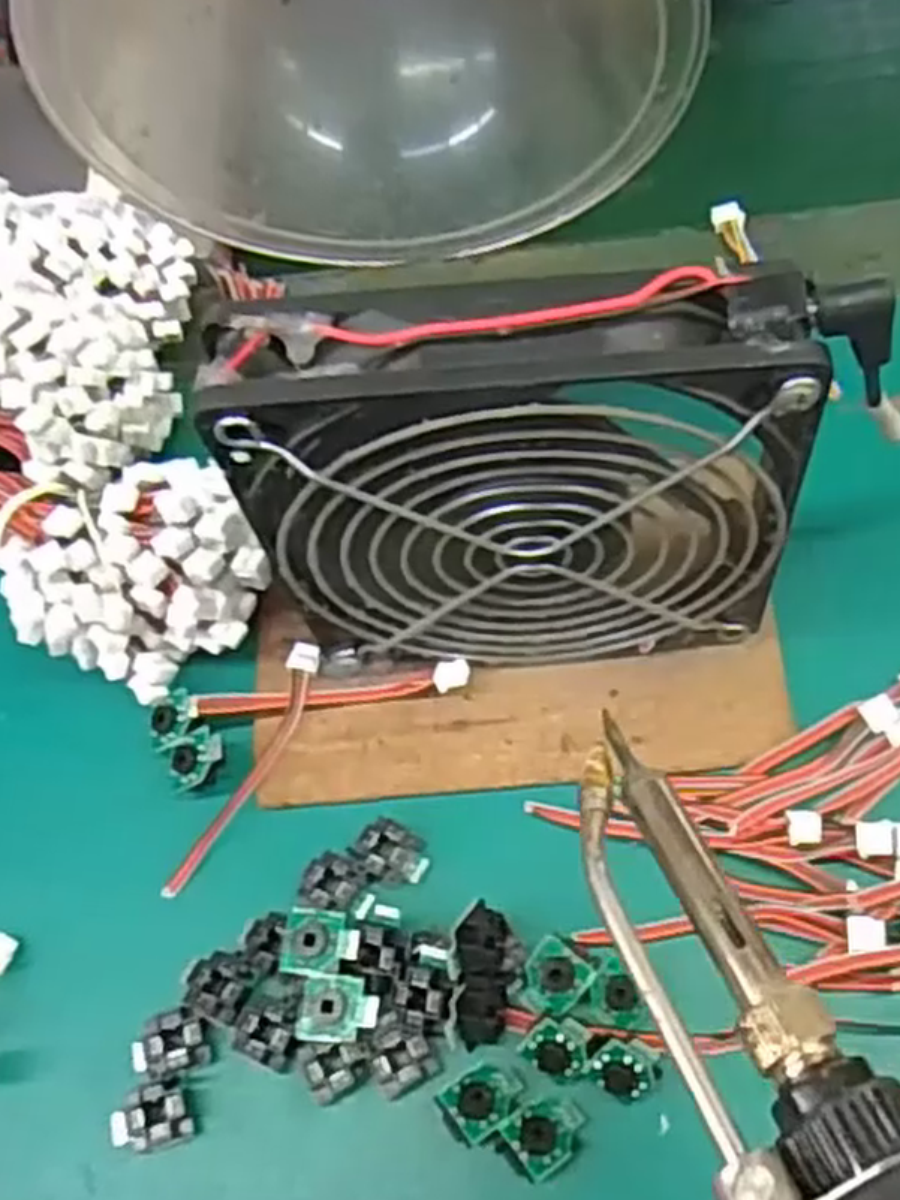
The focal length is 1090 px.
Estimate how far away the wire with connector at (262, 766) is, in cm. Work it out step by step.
Opposite edges: (315, 644), (178, 895)
Physical span: about 7.6 cm
Apparent span = sqrt((315 - 178)^2 + (895 - 644)^2) = 286 px
Distance from the camera = focal length * physical span / apparent span = 1090 * 7.6 / 286 = 29.0 cm
